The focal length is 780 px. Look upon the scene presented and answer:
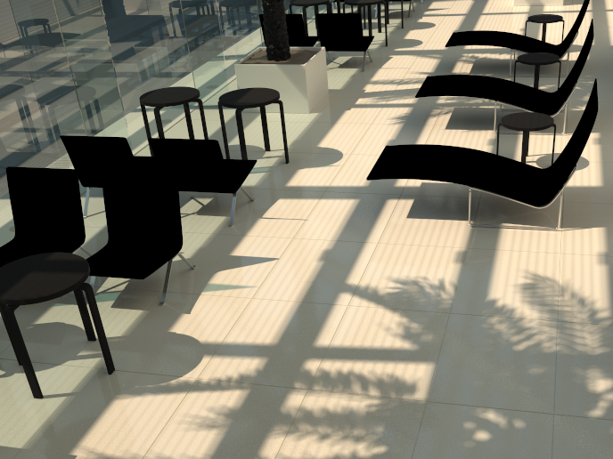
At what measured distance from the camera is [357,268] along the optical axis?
22.2 feet

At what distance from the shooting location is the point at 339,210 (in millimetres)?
7929

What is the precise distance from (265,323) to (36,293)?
67.6 inches

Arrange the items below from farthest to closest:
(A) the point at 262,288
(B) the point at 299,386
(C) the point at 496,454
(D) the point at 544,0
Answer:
(D) the point at 544,0 → (A) the point at 262,288 → (B) the point at 299,386 → (C) the point at 496,454

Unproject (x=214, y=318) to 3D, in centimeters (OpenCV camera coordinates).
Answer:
(-73, 72, 621)

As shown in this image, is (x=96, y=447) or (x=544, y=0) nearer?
(x=96, y=447)

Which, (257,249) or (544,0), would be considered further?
(544,0)

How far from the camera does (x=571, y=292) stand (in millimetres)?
6094

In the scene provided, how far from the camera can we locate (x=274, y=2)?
35.6ft

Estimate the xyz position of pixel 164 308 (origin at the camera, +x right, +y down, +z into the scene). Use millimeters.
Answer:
(-1160, 653, 6438)

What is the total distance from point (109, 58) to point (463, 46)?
7216mm

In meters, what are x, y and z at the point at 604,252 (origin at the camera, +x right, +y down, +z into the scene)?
(2.60, 0.19, 6.65)

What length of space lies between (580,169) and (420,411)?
4.52 m

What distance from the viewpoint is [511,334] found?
18.5ft

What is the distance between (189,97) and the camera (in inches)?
362

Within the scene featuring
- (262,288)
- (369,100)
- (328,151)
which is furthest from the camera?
(369,100)

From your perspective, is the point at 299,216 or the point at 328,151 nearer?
the point at 299,216

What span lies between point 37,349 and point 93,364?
551 mm

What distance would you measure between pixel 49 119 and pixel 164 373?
12.5 ft

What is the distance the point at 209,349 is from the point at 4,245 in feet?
8.03

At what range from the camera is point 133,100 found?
9.90 meters

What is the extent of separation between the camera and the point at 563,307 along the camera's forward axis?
5896 millimetres

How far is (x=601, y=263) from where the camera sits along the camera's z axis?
255 inches
